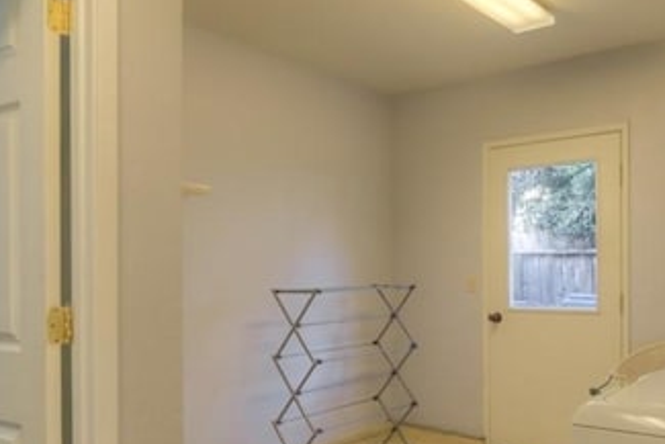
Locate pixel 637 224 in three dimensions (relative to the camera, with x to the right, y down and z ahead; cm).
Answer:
(186, 1, 351)

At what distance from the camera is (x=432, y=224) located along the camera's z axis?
4.58m

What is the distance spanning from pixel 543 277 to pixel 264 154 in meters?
1.96

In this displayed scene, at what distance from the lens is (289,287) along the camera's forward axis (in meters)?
4.08

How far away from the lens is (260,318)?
152 inches

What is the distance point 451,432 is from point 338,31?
9.25 ft

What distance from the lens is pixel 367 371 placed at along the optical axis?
4489 mm

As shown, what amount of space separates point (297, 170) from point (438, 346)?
1.62m

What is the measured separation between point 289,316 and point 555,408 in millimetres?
1828

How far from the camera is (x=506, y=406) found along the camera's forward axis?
398 centimetres

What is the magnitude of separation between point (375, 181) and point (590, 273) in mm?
1771

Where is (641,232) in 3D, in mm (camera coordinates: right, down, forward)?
(1874, 54, 3492)

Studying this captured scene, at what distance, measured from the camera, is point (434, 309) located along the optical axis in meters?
4.51

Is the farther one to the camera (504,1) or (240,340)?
(240,340)

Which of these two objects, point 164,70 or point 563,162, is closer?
point 164,70

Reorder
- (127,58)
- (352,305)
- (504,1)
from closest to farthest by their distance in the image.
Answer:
(127,58)
(504,1)
(352,305)

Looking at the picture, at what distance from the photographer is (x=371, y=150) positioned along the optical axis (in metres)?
4.74

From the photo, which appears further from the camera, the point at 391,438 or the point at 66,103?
the point at 391,438

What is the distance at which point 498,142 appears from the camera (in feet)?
13.8

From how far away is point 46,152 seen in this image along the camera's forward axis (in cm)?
173

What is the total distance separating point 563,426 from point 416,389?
123cm

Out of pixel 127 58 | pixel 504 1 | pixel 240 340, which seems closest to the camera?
pixel 127 58

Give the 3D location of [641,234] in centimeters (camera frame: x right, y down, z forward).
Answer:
(187, 7, 349)
